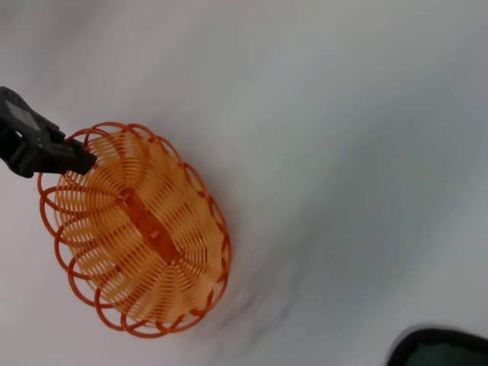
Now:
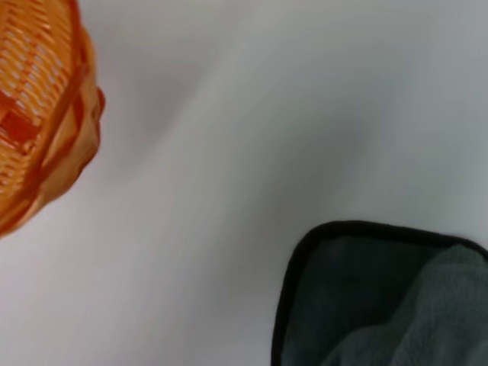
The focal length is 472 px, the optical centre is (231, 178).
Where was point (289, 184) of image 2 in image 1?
[388, 291]
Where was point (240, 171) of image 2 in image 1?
[345, 274]
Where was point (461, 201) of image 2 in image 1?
out of view
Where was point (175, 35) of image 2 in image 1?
[297, 150]
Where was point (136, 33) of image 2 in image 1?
[263, 145]
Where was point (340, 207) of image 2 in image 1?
[432, 317]
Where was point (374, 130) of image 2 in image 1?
[466, 253]
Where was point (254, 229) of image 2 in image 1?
[354, 327]
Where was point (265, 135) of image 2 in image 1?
[369, 245]
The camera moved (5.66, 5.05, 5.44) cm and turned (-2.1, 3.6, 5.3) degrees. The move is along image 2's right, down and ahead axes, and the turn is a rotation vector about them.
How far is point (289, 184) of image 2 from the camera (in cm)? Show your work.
In image 1: (388, 291)
Lens distortion: small
Without the rotation = (388, 291) rotated by (2.1, -3.6, -5.3) degrees = (363, 258)
Shift in x = 363 - 289 = 74 px
Pixels from centre = 363 - 231 = 132 px
Depth = (focal length * move right - pixels from centre * move ahead) / shift = (472 * 5.66 - 132 * 5.44) / 74 = (2671.52 - 718.08) / 74 = 1953.44 / 74 = 26.4 cm
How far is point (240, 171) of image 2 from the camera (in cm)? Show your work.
In image 1: (345, 274)
Lens distortion: small
Without the rotation = (345, 274) rotated by (2.1, -3.6, -5.3) degrees = (321, 246)
Shift in x = 321 - 240 = 81 px
Pixels from centre = 321 - 231 = 90 px
Depth = (focal length * move right - pixels from centre * move ahead) / shift = (472 * 5.66 - 90 * 5.44) / 81 = (2671.52 - 489.6) / 81 = 2181.92 / 81 = 26.9 cm
